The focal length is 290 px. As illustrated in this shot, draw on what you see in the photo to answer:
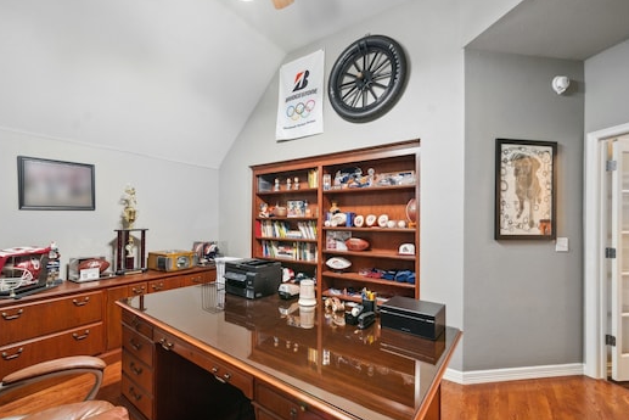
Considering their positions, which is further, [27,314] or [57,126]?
[57,126]

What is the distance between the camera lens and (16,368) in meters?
1.92

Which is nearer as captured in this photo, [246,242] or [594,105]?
[594,105]

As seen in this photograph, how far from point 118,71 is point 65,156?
39.1 inches

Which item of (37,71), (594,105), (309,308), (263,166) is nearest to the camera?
(309,308)

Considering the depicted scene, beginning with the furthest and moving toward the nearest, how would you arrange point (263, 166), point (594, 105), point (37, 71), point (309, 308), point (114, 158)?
1. point (263, 166)
2. point (114, 158)
3. point (594, 105)
4. point (37, 71)
5. point (309, 308)

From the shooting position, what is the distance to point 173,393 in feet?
5.26

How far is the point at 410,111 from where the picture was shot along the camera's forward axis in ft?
8.86

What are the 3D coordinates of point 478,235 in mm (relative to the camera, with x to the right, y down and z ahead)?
(1322, 213, 2466)

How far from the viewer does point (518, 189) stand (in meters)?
2.56

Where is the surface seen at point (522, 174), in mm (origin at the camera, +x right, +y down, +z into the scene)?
(1716, -290, 2560)

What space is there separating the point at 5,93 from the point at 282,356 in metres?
3.01

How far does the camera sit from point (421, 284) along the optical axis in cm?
262

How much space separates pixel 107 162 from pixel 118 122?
0.47 m

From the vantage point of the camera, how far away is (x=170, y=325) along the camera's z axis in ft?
4.61

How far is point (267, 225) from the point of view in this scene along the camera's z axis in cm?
383

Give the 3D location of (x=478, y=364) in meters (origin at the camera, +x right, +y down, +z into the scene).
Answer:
(1.33, 1.27, 2.45)

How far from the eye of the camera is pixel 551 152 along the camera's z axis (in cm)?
261

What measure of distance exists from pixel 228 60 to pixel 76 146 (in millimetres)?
1817

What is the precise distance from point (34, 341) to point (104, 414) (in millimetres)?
1519

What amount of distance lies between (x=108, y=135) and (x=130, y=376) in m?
2.45

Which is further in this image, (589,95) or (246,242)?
(246,242)

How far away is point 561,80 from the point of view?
2552 mm
